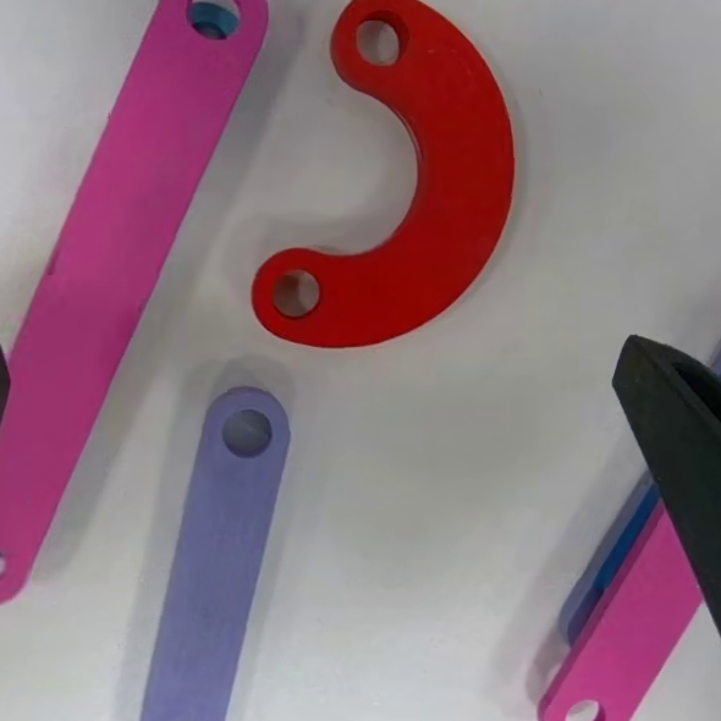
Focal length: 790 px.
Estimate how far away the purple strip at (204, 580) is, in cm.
16.3
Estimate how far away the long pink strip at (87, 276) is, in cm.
14.0
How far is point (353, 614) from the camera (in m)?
0.176
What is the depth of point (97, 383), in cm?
15.1
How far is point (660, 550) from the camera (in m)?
0.168
